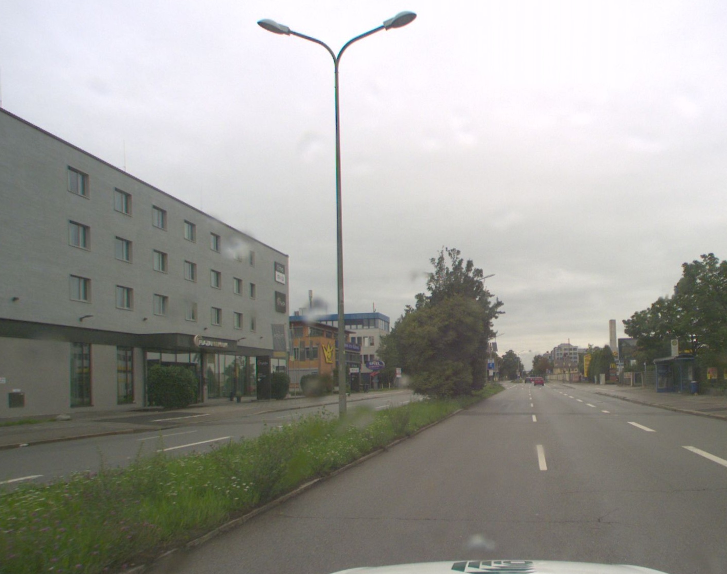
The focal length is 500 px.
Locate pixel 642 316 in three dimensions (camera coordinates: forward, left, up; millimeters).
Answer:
(40389, -24955, -2158)

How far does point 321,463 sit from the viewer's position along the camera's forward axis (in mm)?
7642

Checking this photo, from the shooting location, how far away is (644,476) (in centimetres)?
648

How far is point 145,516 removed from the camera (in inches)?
177

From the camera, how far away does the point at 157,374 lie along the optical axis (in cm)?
3291

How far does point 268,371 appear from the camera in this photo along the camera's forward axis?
139ft

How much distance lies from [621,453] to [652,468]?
1.68 metres

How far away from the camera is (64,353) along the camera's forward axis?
107ft

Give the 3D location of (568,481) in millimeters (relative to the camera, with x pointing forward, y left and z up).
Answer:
(6464, -2947, -2762)

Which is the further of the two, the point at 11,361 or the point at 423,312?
the point at 11,361

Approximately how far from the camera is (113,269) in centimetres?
3695

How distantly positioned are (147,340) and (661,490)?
121 feet

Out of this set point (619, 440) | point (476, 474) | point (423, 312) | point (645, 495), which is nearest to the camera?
point (645, 495)

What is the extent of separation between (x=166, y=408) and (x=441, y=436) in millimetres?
24374

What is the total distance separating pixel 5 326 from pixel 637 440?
31.0 metres

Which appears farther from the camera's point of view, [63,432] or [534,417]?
[63,432]

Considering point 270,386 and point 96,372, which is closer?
point 96,372

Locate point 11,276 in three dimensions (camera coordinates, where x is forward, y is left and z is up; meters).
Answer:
(30.80, 17.12, 0.10)

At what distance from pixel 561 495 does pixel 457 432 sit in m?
7.94

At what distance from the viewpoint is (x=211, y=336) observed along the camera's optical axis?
45270 millimetres

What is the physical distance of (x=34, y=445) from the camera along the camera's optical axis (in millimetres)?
18070

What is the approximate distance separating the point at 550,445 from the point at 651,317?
37.2 meters

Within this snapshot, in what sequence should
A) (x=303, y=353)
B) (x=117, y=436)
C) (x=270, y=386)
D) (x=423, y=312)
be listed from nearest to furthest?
(x=117, y=436), (x=423, y=312), (x=270, y=386), (x=303, y=353)
